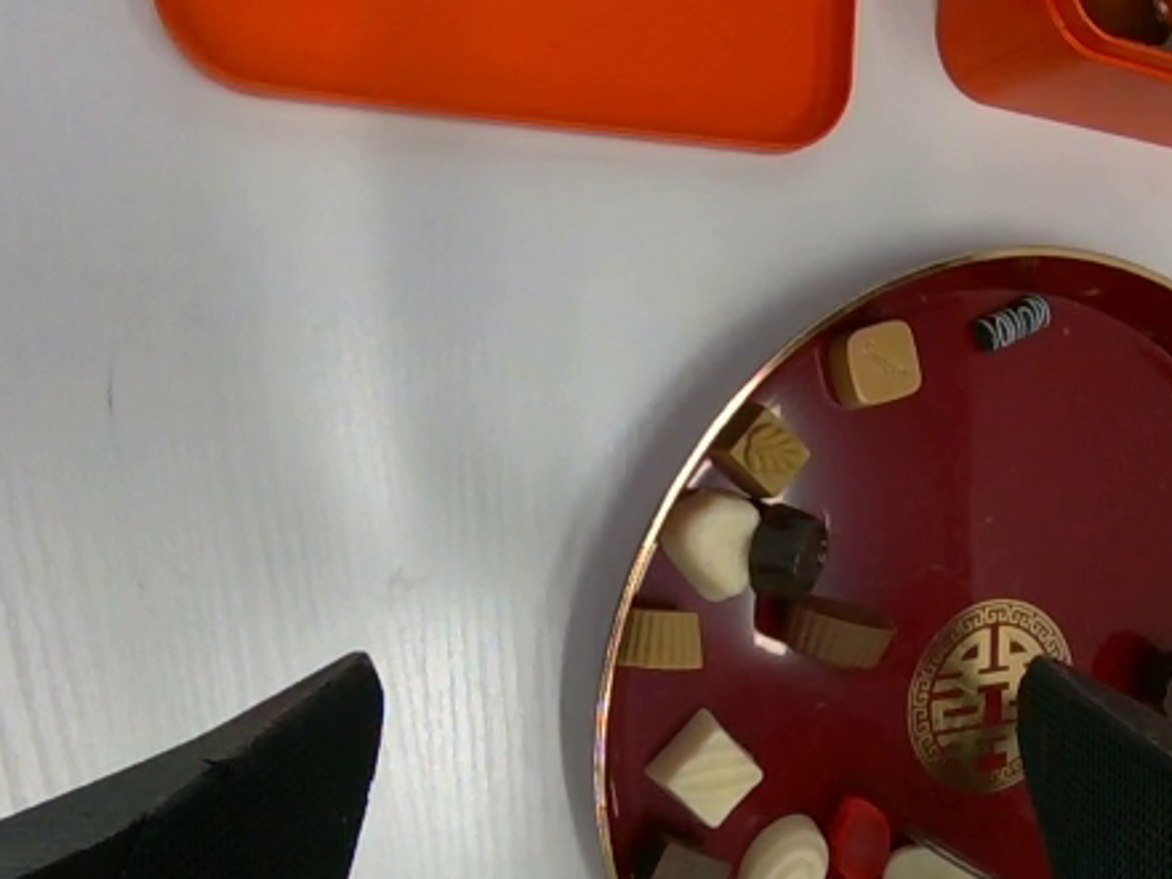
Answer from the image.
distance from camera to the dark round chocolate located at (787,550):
30.5 cm
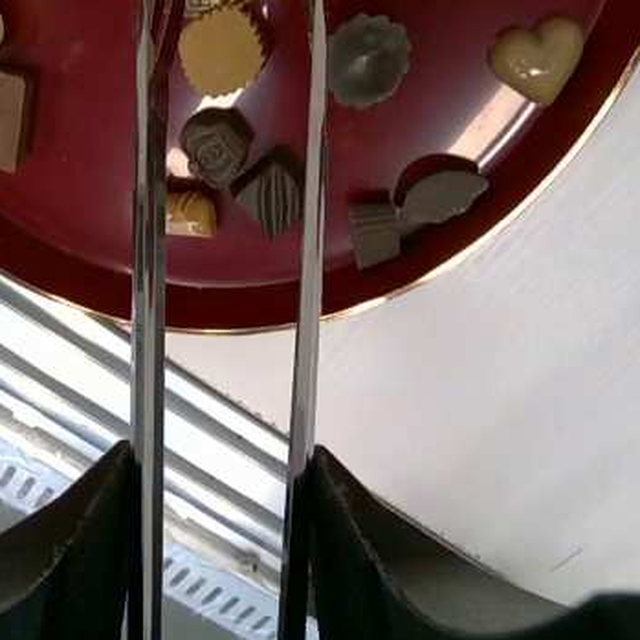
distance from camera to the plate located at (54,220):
30.0 cm
